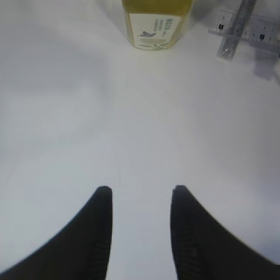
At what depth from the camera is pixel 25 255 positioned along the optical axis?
0.38 m

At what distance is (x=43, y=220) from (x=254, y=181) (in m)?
0.28

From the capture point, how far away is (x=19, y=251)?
38.0 centimetres

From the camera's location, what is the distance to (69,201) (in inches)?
14.73

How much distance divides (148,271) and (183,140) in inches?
6.96

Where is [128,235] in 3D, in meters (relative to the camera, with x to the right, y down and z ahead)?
(-0.015, 0.123, 0.377)

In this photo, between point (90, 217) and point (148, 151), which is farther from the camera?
point (148, 151)

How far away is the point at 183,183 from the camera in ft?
1.22

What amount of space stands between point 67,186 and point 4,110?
126mm

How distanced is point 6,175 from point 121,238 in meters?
0.17

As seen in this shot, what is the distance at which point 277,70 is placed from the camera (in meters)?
0.36

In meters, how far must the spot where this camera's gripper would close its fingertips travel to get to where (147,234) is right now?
0.27

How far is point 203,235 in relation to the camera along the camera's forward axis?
0.270 feet

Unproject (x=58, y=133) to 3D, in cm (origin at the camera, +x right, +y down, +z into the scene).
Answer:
(-10.5, -0.9, 36.7)

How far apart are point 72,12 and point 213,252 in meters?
0.35

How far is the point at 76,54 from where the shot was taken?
0.36 metres

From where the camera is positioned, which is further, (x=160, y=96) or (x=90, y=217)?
(x=160, y=96)

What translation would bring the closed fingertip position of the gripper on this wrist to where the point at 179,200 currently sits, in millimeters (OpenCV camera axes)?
(14, -6, -17)

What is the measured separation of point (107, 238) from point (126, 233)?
28.1cm

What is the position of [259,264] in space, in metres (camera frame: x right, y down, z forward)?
(0.028, 0.029, 0.068)

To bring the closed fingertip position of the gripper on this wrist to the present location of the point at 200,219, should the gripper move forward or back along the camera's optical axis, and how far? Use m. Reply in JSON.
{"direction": "back", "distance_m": 0.031}

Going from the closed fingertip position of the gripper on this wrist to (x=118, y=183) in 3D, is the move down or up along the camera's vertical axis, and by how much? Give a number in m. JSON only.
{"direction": "down", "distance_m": 0.028}

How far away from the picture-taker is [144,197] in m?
0.37

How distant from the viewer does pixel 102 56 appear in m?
0.36
